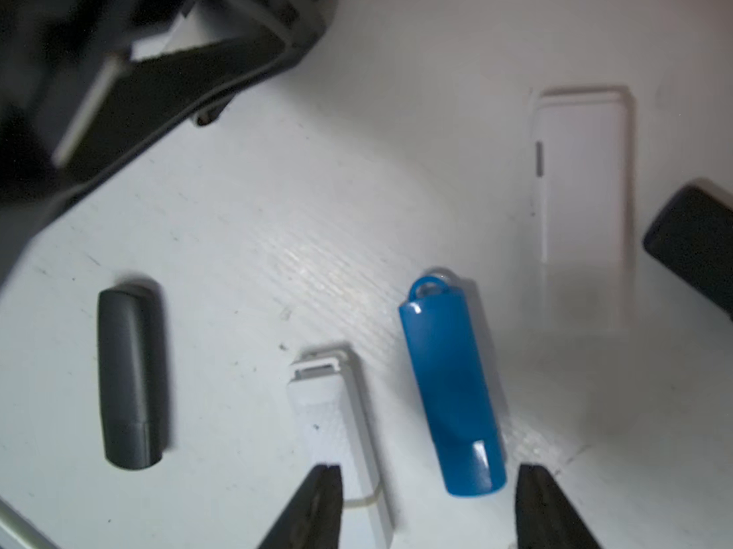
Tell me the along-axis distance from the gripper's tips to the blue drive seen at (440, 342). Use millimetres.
26 mm.
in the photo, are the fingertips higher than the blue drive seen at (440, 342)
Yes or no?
No.
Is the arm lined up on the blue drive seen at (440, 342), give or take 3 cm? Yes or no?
Yes.
